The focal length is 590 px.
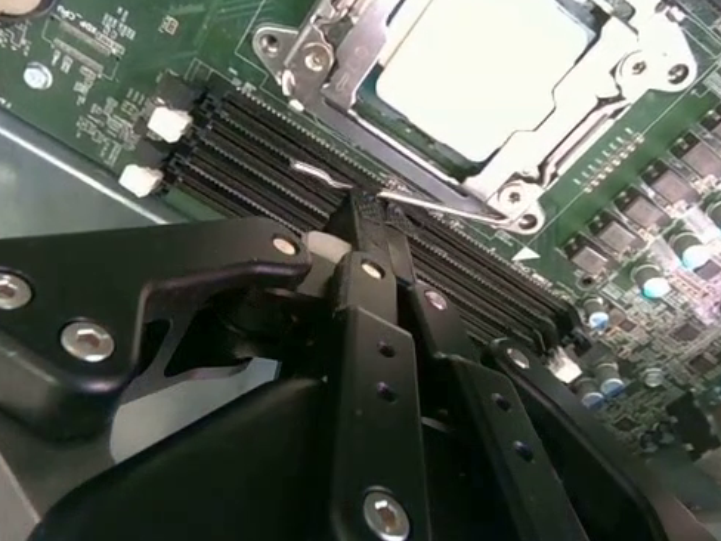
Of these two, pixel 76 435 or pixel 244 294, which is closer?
pixel 76 435

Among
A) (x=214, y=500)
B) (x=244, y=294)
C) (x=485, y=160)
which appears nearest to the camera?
(x=214, y=500)

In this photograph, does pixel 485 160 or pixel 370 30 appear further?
pixel 485 160

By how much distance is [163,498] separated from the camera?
0.06 meters

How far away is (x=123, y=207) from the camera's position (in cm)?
17.7

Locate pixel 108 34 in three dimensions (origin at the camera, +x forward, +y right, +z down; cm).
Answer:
(15.7, -7.0, -6.5)

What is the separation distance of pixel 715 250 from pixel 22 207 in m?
0.21

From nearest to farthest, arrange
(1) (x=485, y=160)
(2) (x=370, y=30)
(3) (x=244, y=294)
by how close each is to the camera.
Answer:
(3) (x=244, y=294) → (2) (x=370, y=30) → (1) (x=485, y=160)

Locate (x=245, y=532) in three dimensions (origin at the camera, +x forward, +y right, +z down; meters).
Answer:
(0.061, -0.012, 0.027)

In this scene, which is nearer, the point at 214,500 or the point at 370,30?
the point at 214,500

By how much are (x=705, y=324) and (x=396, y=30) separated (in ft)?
0.48

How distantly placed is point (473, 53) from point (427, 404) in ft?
0.30

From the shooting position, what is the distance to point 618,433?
23.8 cm

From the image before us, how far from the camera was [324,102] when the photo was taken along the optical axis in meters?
0.16

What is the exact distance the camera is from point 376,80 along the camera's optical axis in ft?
0.51

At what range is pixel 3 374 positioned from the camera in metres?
0.06

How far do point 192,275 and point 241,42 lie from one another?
93 millimetres

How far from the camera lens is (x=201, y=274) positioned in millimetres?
91

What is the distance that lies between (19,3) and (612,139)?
6.54 inches

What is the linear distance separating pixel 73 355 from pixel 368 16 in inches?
4.52

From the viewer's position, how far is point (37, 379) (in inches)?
2.44

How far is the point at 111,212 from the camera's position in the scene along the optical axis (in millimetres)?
173

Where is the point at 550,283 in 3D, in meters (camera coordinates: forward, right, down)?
(0.199, 0.063, 0.004)
